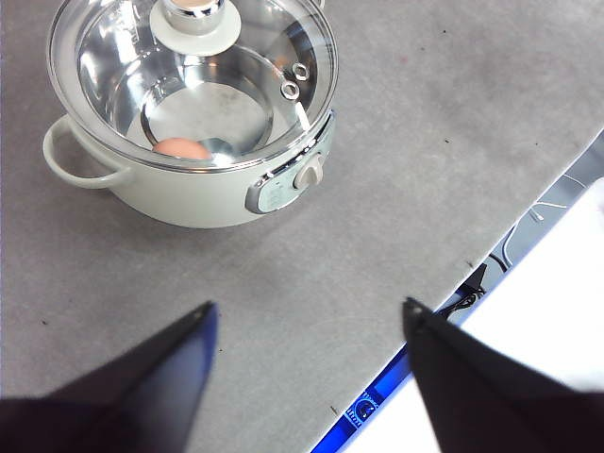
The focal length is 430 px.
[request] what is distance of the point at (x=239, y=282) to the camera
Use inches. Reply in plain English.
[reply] From the viewpoint of this photo, the point at (x=239, y=282) is 17.3 in away.
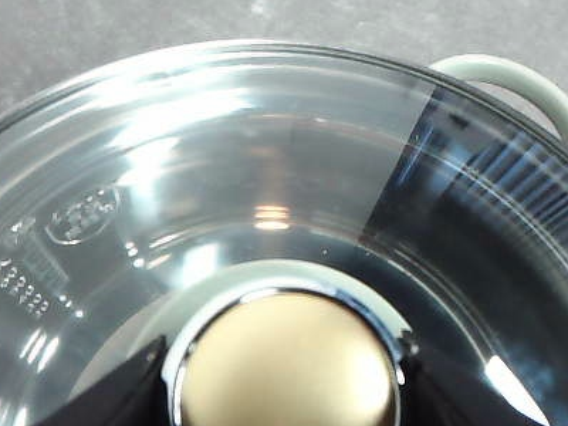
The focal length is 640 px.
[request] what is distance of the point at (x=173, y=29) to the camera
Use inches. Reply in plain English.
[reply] From the viewpoint of this photo, the point at (x=173, y=29) is 15.4 in away.
